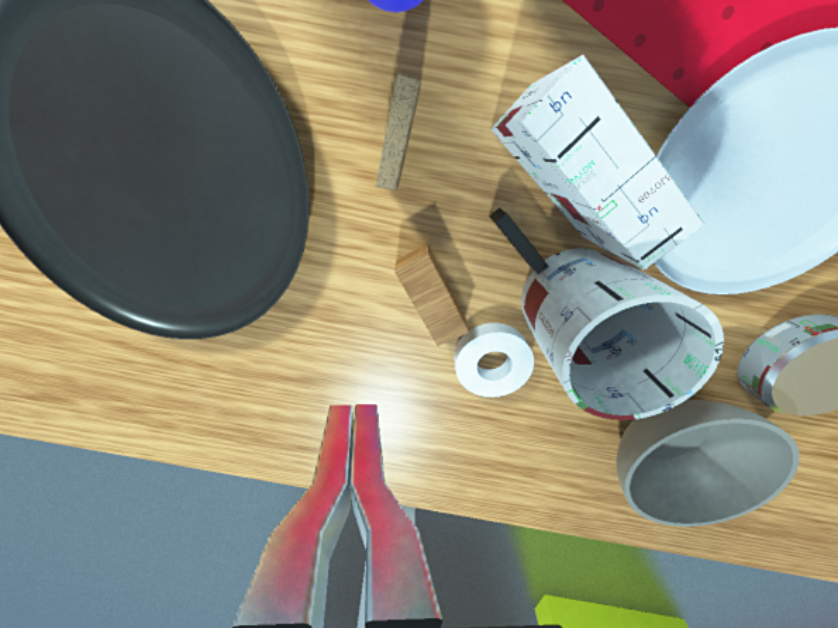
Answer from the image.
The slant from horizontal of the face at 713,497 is 74 deg.
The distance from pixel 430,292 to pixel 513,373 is 11.6cm.
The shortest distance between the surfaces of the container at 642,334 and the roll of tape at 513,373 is 1.0cm.
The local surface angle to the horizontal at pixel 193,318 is 23 deg.
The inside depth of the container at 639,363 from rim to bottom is 10.4cm.
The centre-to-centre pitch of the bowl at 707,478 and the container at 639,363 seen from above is 19.7cm.
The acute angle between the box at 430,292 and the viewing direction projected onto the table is 28 deg.
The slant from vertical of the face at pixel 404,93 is 90 deg.
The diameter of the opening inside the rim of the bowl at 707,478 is 12.7cm.
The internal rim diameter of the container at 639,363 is 7.8cm.
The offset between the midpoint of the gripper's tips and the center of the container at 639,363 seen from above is 15.5cm.
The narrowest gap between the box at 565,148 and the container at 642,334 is 0.6cm.
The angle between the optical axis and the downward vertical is 24 deg.
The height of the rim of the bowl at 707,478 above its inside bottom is 5.6cm.
